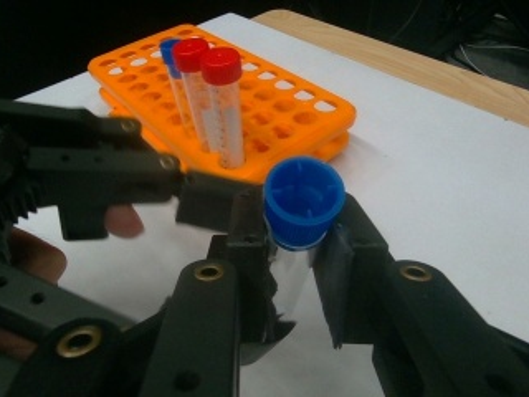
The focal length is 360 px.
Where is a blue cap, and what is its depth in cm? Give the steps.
Location: (303, 187)
Edge pixels: (305, 157), (305, 248)
Size in pixels = 248 - 157 = 91 px
Physical size: about 2.2 cm
Depth = focal length * physical size / size in pixels = 360 * 2.2 / 91 = 8.7 cm
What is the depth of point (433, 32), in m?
1.388
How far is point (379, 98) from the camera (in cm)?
35.3
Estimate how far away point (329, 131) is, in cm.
25.4
